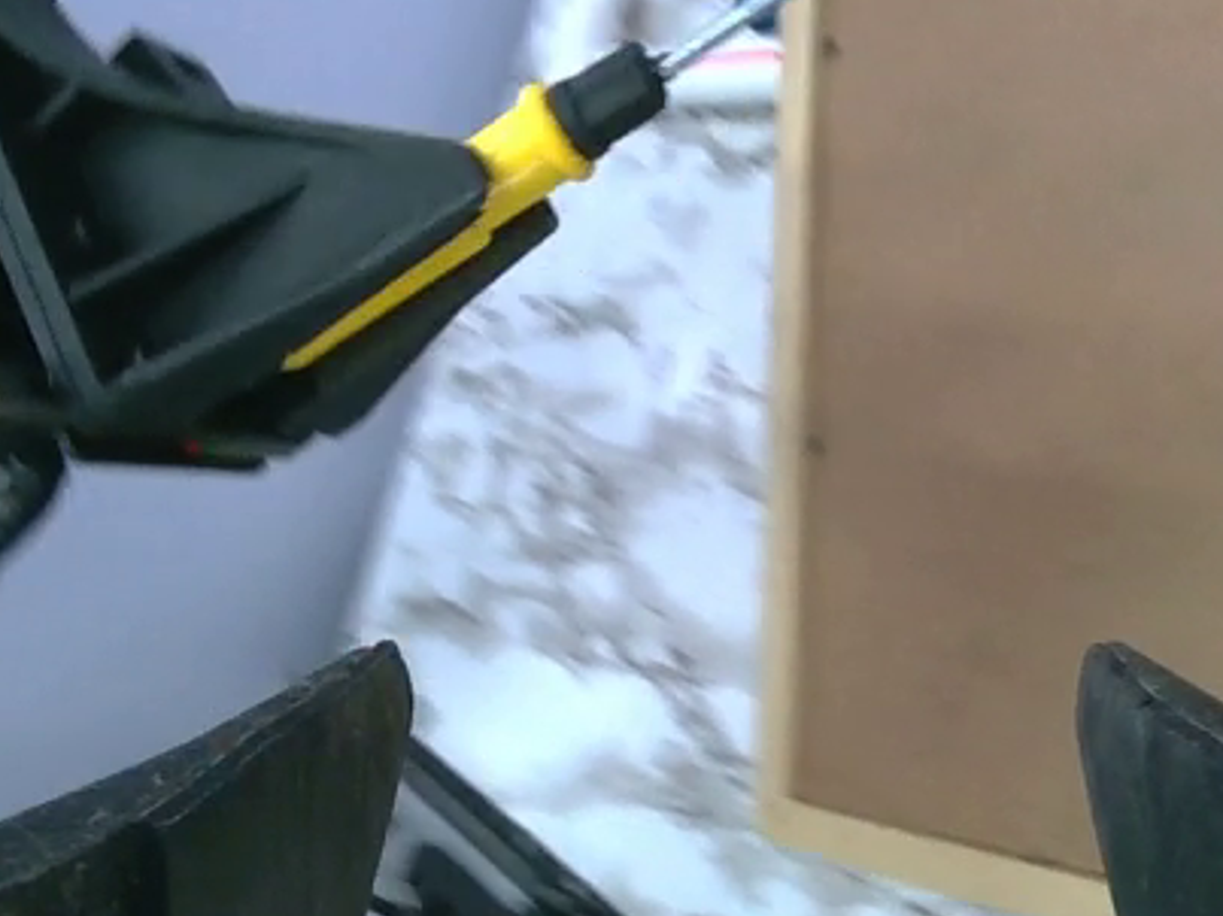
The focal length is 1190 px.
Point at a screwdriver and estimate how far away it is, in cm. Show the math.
Position in the image: (541, 147)
Opposite edges: (545, 86), (600, 155)
Apparent size = sqrt((600 - 545)^2 + (155 - 86)^2) = 88 px
Actual size: about 1.5 cm
Depth = focal length * actual size / apparent size = 1190 * 1.5 / 88 = 20.3 cm
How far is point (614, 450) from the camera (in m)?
0.523
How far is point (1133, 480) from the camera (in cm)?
30.6
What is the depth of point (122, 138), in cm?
22.8
